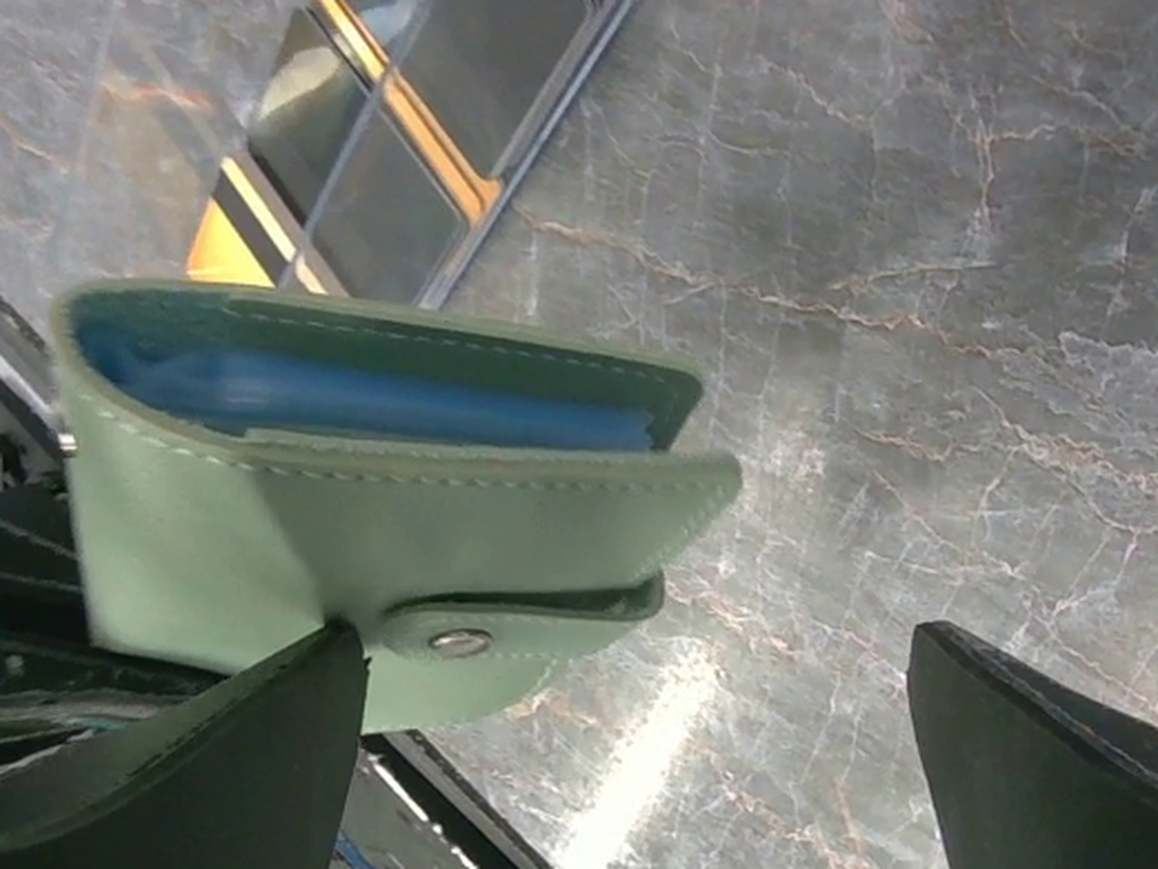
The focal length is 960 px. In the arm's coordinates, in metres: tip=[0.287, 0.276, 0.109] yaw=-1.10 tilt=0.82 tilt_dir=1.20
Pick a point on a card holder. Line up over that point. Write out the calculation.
Card holder: pixel (383, 467)
Where the gripper would land: (636, 642)
Offset right in the image ~ -0.003 m
Offset up in the image ~ 0.036 m
Image right, in the arm's axes = (cos(yaw), sin(yaw)) = (cos(-1.10), sin(-1.10)) = (0.454, -0.891)
Image up, in the arm's axes = (-sin(yaw), cos(yaw)) = (0.891, 0.454)
Move = offset right * image right + offset up * image up = -0.003 * (0.454, -0.891) + 0.036 * (0.891, 0.454) = (0.031, 0.019) m
Target = tip + move = (0.287, 0.276) + (0.031, 0.019) = (0.318, 0.295) m
Length of the move = sqrt(0.031**2 + 0.019**2) = 0.036 m
Lined up already (within 0.02 m)? 0.036 >= 0.02, so no
